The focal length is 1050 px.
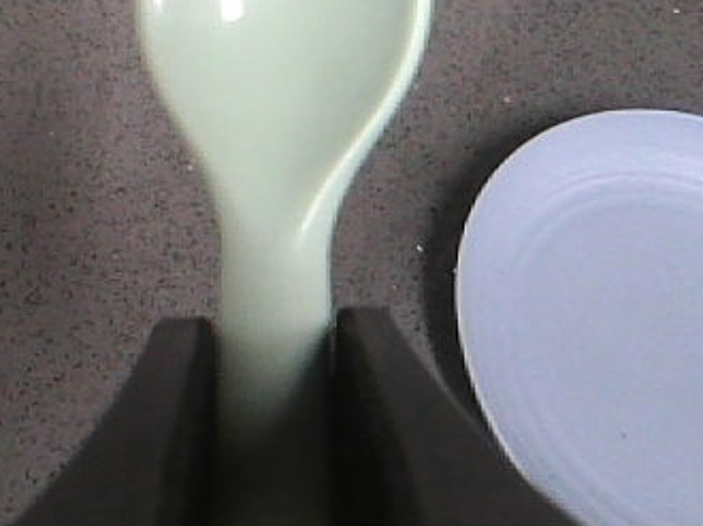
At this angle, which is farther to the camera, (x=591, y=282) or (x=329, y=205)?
(x=591, y=282)

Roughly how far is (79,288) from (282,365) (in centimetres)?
33.3

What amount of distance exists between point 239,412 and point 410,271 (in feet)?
1.15

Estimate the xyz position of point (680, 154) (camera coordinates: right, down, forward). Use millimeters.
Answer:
(153, -51, 501)

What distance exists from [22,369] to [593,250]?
0.25m

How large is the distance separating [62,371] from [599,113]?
0.29m

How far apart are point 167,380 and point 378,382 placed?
20 millimetres

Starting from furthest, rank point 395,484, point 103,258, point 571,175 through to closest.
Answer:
point 571,175
point 103,258
point 395,484

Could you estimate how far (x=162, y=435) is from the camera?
0.09 metres

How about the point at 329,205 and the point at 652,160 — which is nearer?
the point at 329,205

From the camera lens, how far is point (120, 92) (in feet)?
1.56

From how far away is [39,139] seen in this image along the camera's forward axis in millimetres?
455

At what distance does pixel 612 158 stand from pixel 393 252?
4.47 inches

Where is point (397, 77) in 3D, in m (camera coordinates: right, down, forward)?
(0.006, -0.021, 0.121)

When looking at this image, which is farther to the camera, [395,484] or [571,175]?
[571,175]

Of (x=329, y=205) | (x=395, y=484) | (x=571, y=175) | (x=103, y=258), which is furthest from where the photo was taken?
(x=571, y=175)

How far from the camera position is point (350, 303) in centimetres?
44.7

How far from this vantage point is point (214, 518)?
0.359 feet

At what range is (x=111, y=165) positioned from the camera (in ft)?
1.50

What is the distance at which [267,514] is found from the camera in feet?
0.36

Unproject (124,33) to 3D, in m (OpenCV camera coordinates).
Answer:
(-0.108, -0.110, 0.491)

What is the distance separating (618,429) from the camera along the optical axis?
1.450 ft

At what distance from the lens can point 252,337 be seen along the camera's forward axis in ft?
0.37
